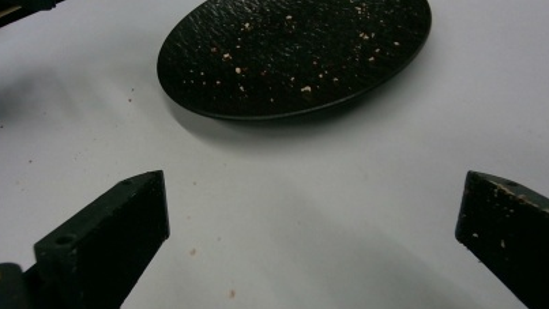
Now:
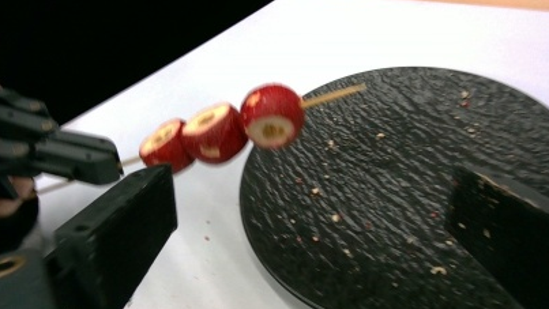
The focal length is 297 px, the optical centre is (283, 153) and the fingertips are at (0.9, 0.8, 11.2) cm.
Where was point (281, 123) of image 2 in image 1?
out of view
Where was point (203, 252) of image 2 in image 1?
[125, 109]
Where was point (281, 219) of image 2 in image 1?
[192, 73]
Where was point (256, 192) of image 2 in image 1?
[174, 55]
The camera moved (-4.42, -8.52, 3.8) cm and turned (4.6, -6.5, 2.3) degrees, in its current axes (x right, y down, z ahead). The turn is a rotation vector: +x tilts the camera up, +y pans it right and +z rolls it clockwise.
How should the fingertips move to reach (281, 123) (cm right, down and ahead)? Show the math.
Match in image 1: out of view, so can't triangulate
Depth by eye ≈ 13.6 cm
Right of the camera = (x - centre x) · depth / focal length = (281 - 283) · 13.6 / 297 = -0.1 cm
Down from the camera = (y - centre y) · depth / focal length = (123 - 153) · 13.6 / 297 = -1.4 cm
From the fingertips = (right, down, depth) - fingertips = (-0.1, -1.4, 13.6) - (0.9, 0.8, 11.2) = (-1.0, -2.2, 2.4) cm
Is that point where the fingertips would close? no
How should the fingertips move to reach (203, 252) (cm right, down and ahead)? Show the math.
Match in image 1: (125, 109)
Lens distortion: small
Corrected for the turn = (125, 109) rotated by (-4.6, 6.5, -2.3) degrees = (166, 140)
Parallax in y = 140 - 252 = -112 px
Pixels from centre = 140 - 153 = -13 px
Depth = (focal length · move down - pixels from centre · move ahead) / parallax = (297 · (-8.52) - (-13) · 3.8) / (-112) = (-2530.44 - (-49.4)) / (-112) = -2481.04 / (-112) = 22.2 cm
Right of the camera = (x - centre x) · depth / focal length = (203 - 283) · 22.2 / 297 = -6.0 cm
Down from the camera = (y - centre y) · depth / focal length = (252 - 153) · 22.2 / 297 = 7.4 cm
From the fingertips = (right, down, depth) - fingertips = (-6.0, 7.4, 22.2) - (0.9, 0.8, 11.2) = (-6.9, 6.6, 11.0) cm
Is that point where the fingertips would close? no
